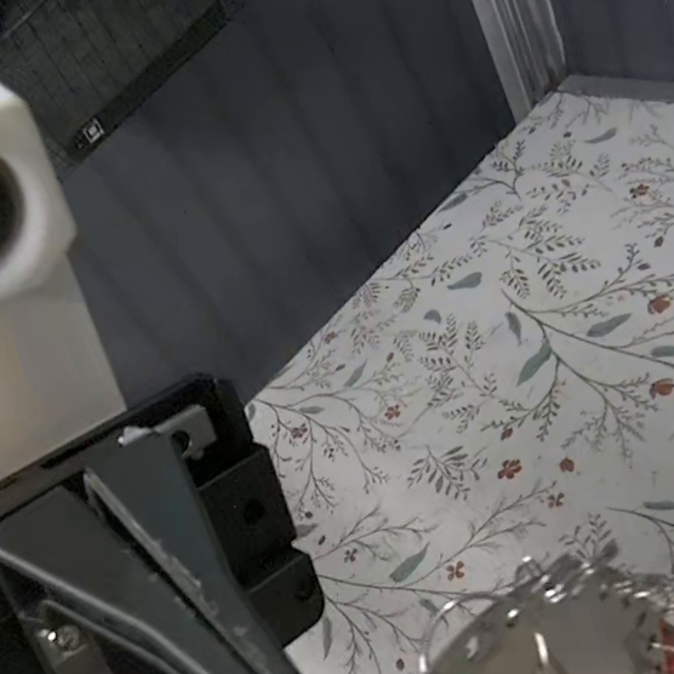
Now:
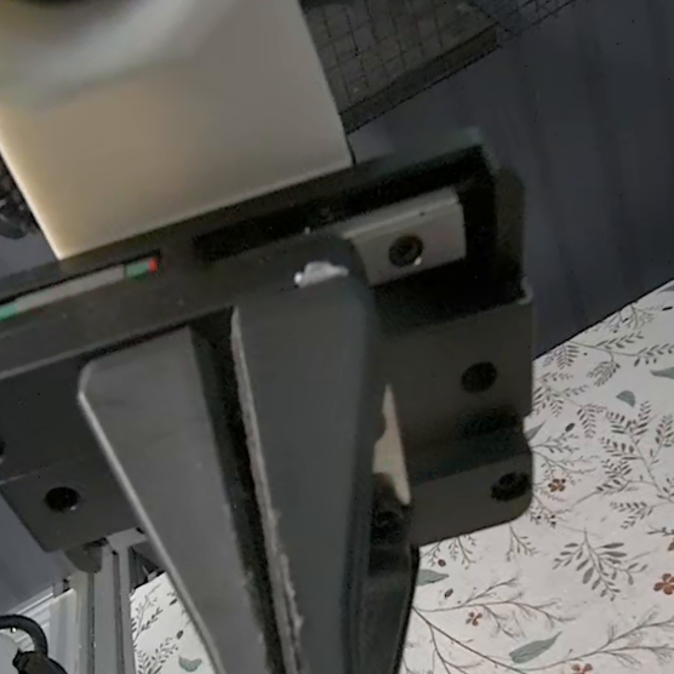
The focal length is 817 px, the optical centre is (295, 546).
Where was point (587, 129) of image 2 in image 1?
[332, 78]
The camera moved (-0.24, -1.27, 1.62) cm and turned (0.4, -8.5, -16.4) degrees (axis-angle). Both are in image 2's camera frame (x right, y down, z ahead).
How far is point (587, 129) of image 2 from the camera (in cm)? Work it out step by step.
Match in image 1: (332, 78)
Lens distortion: small, but non-square pixels can throw off triangulation
Depth by eye ≈ 72.1 cm
